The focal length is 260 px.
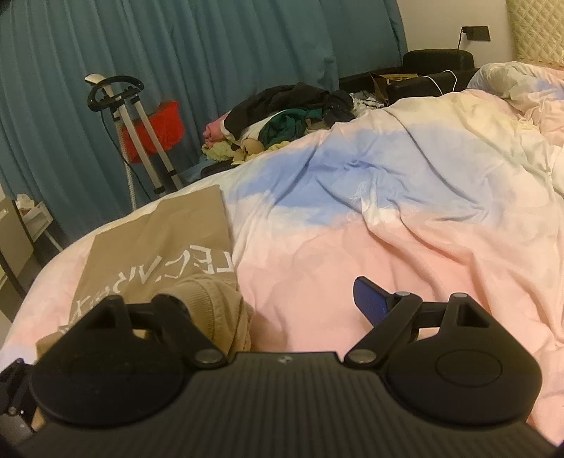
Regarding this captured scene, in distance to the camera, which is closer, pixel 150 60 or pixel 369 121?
pixel 369 121

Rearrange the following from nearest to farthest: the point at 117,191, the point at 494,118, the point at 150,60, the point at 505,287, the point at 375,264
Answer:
the point at 505,287 < the point at 375,264 < the point at 494,118 < the point at 150,60 < the point at 117,191

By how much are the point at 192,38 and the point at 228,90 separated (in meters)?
0.381

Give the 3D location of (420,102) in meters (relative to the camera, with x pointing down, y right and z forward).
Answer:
(-0.252, 0.283, 0.465)

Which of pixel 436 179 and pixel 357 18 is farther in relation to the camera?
pixel 357 18

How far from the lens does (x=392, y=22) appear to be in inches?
50.41

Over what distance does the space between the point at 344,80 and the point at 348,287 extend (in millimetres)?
1480

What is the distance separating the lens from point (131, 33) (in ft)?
3.221

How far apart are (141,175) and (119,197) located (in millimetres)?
391

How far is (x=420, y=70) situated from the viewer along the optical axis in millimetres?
1247

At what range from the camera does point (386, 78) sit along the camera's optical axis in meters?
1.054

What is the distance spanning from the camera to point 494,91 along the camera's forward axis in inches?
20.24

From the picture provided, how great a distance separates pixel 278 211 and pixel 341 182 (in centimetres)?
9.1

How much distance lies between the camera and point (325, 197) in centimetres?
32.1

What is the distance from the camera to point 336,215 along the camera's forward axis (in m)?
0.286

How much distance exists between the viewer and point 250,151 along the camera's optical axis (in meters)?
1.059

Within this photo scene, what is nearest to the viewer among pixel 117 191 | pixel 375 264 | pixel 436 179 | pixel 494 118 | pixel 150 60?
pixel 375 264

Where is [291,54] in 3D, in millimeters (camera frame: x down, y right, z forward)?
(-931, 25, 1254)

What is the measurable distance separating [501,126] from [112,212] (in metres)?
1.882

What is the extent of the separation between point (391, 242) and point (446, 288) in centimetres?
7.0

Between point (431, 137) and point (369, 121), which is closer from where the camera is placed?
point (431, 137)

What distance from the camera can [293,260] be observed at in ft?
0.818

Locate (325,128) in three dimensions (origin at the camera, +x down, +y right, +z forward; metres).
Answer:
(-0.392, 0.163, 1.049)
